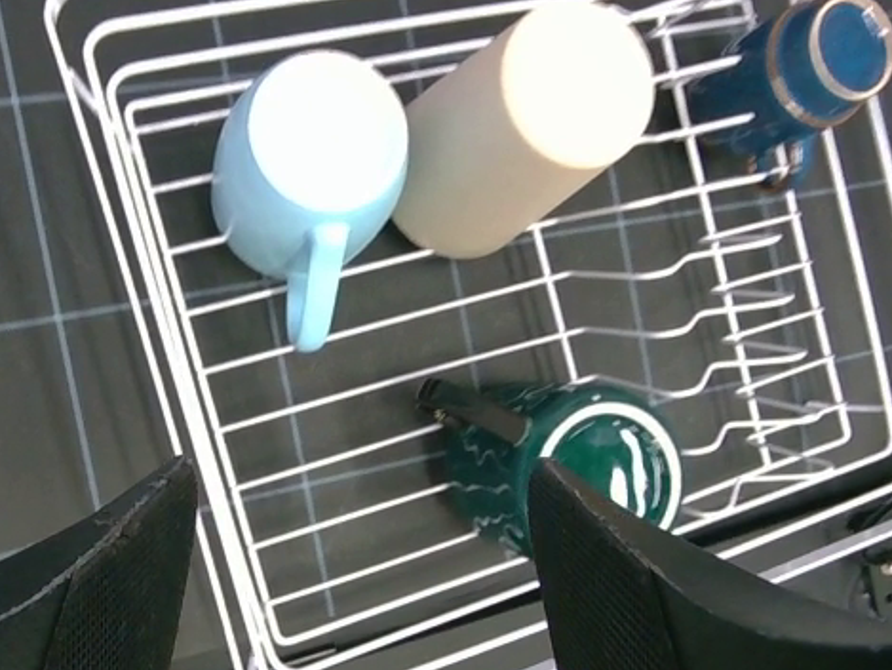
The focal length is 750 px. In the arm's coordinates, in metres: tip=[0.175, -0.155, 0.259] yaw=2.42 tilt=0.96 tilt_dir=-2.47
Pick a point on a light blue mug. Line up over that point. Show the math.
Light blue mug: at (310, 153)
Spot straight below the gripper: (253, 449)
Error right in the picture ≈ 0.008 m
Error up in the picture ≈ 0.108 m
Picture right, in the arm's axes = (cos(yaw), sin(yaw)) = (cos(2.42), sin(2.42)) = (-0.751, 0.661)
Picture up, in the arm's axes = (-sin(yaw), cos(yaw)) = (-0.661, -0.751)
Move = error right * picture right + error up * picture up = 0.008 * (-0.751, 0.661) + 0.108 * (-0.661, -0.751) = (-0.077, -0.076) m
New position = tip + move = (0.175, -0.155) + (-0.077, -0.076) = (0.098, -0.231) m
Distance to move = sqrt((-0.077)^2 + (-0.076)^2) = 0.108 m
Lined up already (within 0.02 m)? 0.108 >= 0.02, so no
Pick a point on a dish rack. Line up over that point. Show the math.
Dish rack: at (678, 286)
Spot straight below the gripper: (253, 449)
Error right in the picture ≈ 0.251 m
Error up in the picture ≈ 0.096 m
Picture right, in the arm's axes = (cos(yaw), sin(yaw)) = (cos(2.42), sin(2.42)) = (-0.751, 0.661)
Picture up, in the arm's axes = (-sin(yaw), cos(yaw)) = (-0.661, -0.751)
Move = error right * picture right + error up * picture up = 0.251 * (-0.751, 0.661) + 0.096 * (-0.661, -0.751) = (-0.252, 0.094) m
New position = tip + move = (0.175, -0.155) + (-0.252, 0.094) = (-0.077, -0.061) m
Distance to move = sqrt((-0.252)^2 + 0.094^2) = 0.269 m
Lined up already (within 0.02 m)? 0.269 >= 0.02, so no
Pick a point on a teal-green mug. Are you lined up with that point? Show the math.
Teal-green mug: at (598, 431)
Spot straight below the gripper: (253, 449)
Error right in the picture ≈ 0.133 m
Error up in the picture ≈ 0.009 m
Picture right, in the arm's axes = (cos(yaw), sin(yaw)) = (cos(2.42), sin(2.42)) = (-0.751, 0.661)
Picture up, in the arm's axes = (-sin(yaw), cos(yaw)) = (-0.661, -0.751)
Move = error right * picture right + error up * picture up = 0.133 * (-0.751, 0.661) + 0.009 * (-0.661, -0.751) = (-0.106, 0.081) m
New position = tip + move = (0.175, -0.155) + (-0.106, 0.081) = (0.069, -0.074) m
Distance to move = sqrt((-0.106)^2 + 0.081^2) = 0.133 m
Lined up (within 0.02 m)? 0.133 >= 0.02, so no
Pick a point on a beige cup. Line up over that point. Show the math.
Beige cup: at (552, 101)
Spot straight below the gripper: (253, 449)
Error right in the picture ≈ 0.088 m
Error up in the picture ≈ 0.124 m
Picture right, in the arm's axes = (cos(yaw), sin(yaw)) = (cos(2.42), sin(2.42)) = (-0.751, 0.661)
Picture up, in the arm's axes = (-sin(yaw), cos(yaw)) = (-0.661, -0.751)
Move = error right * picture right + error up * picture up = 0.088 * (-0.751, 0.661) + 0.124 * (-0.661, -0.751) = (-0.148, -0.035) m
New position = tip + move = (0.175, -0.155) + (-0.148, -0.035) = (0.027, -0.190) m
Distance to move = sqrt((-0.148)^2 + (-0.035)^2) = 0.152 m
Lined up already (within 0.02 m)? 0.152 >= 0.02, so no
